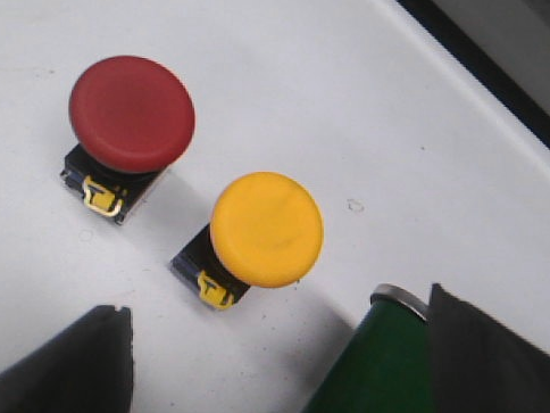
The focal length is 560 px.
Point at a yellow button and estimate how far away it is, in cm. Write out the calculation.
Position in the image: (267, 229)
Edges: (266, 172), (266, 287)
Apparent size = 287 − 172 = 115 px
True size ≈ 3.8 cm
Distance from the camera = focal length × true size / apparent size = 560 × 3.8 / 115 = 18.5 cm
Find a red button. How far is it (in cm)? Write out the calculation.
Position in the image: (131, 107)
Edges: (69, 114), (193, 114)
Apparent size = 193 − 69 = 124 px
True size ≈ 3.7 cm
Distance from the camera = focal length × true size / apparent size = 560 × 3.7 / 124 = 16.7 cm
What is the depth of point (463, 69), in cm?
32.5
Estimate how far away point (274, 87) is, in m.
0.28
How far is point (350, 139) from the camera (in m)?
0.29
